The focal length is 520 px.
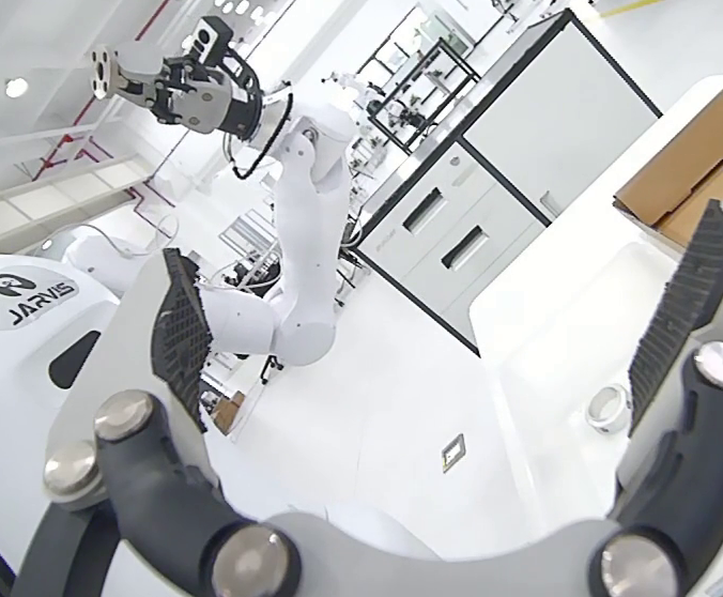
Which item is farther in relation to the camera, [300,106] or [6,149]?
[6,149]

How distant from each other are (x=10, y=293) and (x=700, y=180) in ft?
2.34

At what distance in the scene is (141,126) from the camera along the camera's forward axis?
6.04 m

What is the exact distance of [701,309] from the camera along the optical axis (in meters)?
0.07

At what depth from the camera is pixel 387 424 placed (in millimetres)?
2861

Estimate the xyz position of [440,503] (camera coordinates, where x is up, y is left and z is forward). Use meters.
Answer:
(-0.753, -0.277, 1.985)

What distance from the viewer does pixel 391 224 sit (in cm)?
115.2

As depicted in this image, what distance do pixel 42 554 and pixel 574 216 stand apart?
86.1 cm

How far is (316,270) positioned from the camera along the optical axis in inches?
28.56

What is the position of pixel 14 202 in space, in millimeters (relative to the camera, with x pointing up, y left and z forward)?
(1021, 3639, 5894)

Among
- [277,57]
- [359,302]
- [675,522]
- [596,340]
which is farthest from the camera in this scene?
[277,57]

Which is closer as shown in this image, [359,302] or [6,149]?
[359,302]

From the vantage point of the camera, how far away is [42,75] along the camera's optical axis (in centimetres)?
514.3

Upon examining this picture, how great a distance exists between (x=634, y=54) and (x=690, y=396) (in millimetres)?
3817

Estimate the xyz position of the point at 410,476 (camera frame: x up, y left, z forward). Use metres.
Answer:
(-0.758, -0.195, 2.313)

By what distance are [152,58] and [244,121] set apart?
0.11 meters

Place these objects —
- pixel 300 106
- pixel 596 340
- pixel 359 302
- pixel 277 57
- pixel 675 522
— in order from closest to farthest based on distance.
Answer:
1. pixel 675 522
2. pixel 596 340
3. pixel 300 106
4. pixel 359 302
5. pixel 277 57

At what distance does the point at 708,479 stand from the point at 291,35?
6.49 metres

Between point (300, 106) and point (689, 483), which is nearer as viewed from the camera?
point (689, 483)

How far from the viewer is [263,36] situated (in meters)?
5.80

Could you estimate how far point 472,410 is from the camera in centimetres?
223.1

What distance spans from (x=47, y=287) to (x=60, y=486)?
43.1cm

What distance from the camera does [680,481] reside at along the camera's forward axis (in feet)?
0.20
